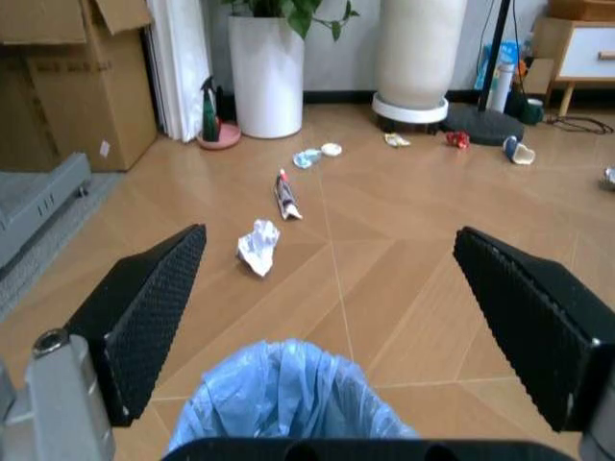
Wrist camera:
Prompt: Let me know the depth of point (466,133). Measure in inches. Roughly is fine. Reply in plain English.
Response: In this image, the depth of point (466,133) is roughly 60 inches.

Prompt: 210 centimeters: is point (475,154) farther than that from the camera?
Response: No

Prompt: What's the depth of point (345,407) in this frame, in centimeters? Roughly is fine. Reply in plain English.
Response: The camera is separated from point (345,407) by 34 centimeters.

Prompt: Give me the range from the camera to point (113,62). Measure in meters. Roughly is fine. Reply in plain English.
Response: The camera sees point (113,62) at a depth of 1.19 meters.

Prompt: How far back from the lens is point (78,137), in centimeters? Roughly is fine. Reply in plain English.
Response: From the viewpoint of this photo, point (78,137) is 121 centimeters away.

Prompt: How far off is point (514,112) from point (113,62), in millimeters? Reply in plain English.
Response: The estimated distance from point (514,112) to point (113,62) is 2056 millimeters.

